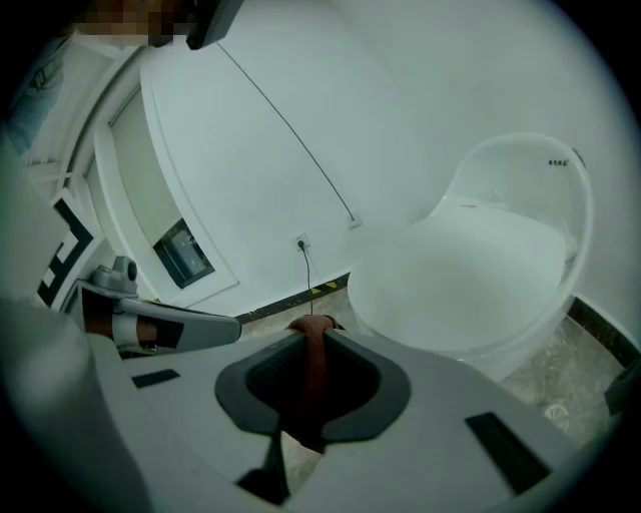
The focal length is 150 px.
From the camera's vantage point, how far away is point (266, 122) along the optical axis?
25.66 inches

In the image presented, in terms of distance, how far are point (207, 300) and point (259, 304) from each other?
0.447m

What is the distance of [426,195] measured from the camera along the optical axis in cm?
81.9

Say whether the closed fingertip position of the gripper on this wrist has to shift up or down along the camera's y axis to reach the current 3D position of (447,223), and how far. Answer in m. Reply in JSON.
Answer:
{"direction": "up", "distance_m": 0.126}

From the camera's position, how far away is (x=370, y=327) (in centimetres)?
20.5

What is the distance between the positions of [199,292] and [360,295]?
128.1 centimetres

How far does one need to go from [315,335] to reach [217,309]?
51.13 inches

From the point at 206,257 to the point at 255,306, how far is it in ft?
1.626

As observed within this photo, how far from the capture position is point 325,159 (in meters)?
0.745

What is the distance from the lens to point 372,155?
2.424 ft

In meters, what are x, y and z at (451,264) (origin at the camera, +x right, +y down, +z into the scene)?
(0.223, 0.017, 0.210)

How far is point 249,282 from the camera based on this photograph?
0.980m

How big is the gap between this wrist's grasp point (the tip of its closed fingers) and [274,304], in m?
1.026

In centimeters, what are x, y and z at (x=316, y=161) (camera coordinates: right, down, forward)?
(-1.6, -50.3, 74.8)

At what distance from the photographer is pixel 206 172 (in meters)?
0.728

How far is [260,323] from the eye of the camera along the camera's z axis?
40.26 inches

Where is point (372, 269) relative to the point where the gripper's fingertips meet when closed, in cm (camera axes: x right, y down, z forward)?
(11.9, -2.1, 20.8)

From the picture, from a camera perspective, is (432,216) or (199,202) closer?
(432,216)

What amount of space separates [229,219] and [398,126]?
115.4 centimetres

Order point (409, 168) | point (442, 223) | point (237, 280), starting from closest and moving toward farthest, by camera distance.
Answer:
point (442, 223) → point (409, 168) → point (237, 280)

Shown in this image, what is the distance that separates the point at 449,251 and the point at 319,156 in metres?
0.767

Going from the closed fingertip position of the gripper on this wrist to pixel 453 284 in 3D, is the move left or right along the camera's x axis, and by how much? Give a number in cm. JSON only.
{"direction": "right", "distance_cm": 20.7}

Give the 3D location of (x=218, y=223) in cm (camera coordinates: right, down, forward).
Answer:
(-64.0, -19.2, 84.6)

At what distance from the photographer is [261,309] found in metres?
1.042

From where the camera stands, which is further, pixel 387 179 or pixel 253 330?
pixel 253 330

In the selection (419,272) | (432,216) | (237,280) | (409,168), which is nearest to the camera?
(419,272)
